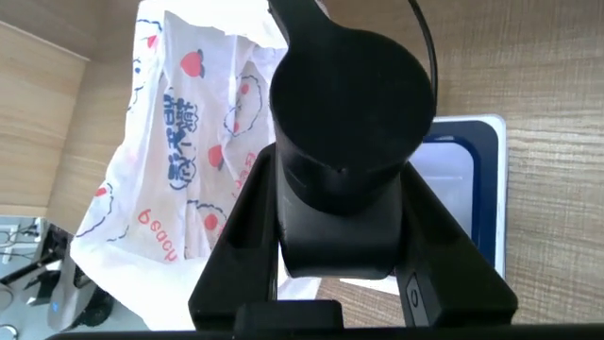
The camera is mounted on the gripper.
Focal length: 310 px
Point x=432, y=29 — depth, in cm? 25.8 cm.
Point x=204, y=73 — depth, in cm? 35.0 cm.
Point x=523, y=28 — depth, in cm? 22.2 cm.
